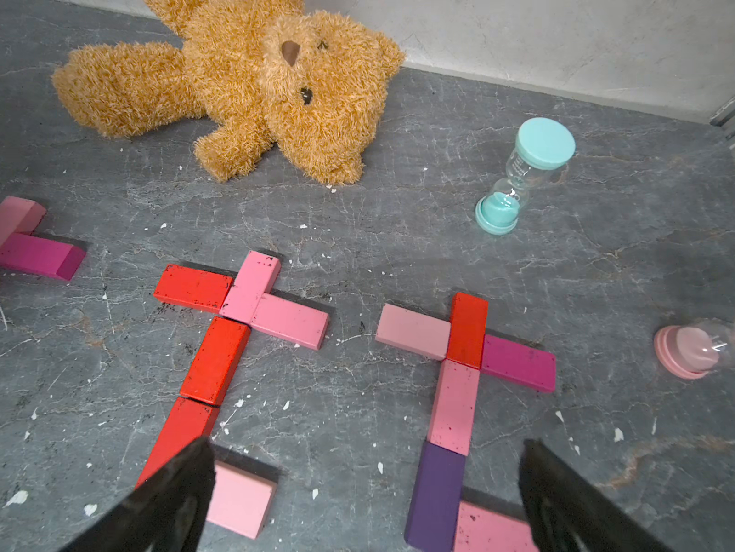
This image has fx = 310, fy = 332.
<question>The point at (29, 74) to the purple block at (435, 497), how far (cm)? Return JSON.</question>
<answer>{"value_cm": 62.1}</answer>
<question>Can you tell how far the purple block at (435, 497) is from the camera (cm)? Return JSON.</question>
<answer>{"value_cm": 21.5}</answer>
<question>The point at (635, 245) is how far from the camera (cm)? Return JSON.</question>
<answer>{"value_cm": 31.8}</answer>
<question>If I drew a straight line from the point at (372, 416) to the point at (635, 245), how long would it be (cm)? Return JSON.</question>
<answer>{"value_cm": 31.4}</answer>
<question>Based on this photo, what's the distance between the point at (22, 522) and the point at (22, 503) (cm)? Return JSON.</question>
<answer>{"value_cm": 1.1}</answer>
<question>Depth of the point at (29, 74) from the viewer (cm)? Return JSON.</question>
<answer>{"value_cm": 38.4}</answer>
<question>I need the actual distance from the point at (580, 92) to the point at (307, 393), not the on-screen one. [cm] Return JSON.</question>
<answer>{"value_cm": 50.8}</answer>
